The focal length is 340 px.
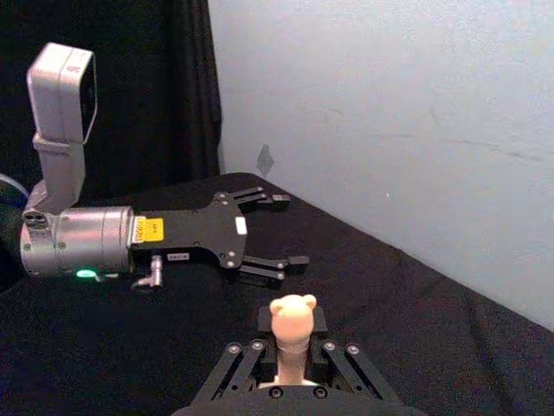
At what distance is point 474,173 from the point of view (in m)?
0.399

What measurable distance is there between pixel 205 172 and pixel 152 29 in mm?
368

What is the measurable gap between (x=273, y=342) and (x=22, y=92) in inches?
32.44

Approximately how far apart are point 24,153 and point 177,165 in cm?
34.8

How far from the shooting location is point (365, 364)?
0.404 feet

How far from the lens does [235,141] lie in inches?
34.13

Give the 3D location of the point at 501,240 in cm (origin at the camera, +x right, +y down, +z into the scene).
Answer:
(26.3, 3.7, 39.2)

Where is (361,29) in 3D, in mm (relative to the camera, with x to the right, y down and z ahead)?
(122, -253, 478)

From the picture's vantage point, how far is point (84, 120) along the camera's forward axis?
19.2cm

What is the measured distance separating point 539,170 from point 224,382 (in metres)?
0.381

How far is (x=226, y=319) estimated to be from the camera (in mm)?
385

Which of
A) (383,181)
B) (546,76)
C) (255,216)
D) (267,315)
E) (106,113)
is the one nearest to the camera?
(267,315)

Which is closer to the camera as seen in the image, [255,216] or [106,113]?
[255,216]

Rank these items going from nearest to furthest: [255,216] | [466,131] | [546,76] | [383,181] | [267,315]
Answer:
[267,315]
[546,76]
[466,131]
[383,181]
[255,216]

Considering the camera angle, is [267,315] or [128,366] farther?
[128,366]

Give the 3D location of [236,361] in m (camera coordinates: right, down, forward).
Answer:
(-0.014, 0.056, 0.125)

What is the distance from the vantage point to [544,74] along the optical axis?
0.323 metres

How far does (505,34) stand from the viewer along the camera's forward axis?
1.117 feet

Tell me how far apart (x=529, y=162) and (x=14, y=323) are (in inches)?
22.64

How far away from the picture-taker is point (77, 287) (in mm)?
430

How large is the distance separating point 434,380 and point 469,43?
0.350m

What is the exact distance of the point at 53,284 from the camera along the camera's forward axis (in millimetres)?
434

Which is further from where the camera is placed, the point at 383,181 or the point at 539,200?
the point at 383,181
